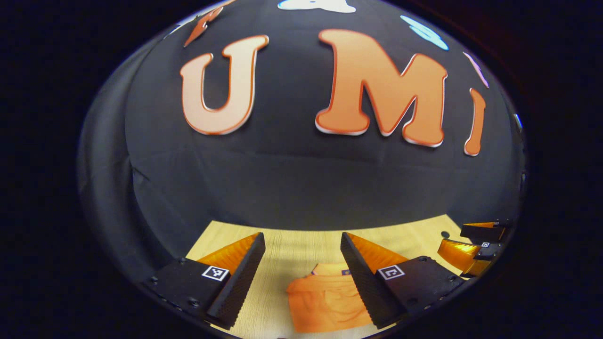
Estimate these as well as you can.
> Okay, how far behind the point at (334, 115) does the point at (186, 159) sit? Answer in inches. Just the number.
3.3
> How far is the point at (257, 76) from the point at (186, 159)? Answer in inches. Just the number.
14.5
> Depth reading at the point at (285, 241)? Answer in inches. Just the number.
18.9
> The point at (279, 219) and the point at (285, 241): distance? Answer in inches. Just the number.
3.7
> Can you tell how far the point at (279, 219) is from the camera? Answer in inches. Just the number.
19.5
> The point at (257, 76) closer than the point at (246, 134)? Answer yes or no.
Yes.
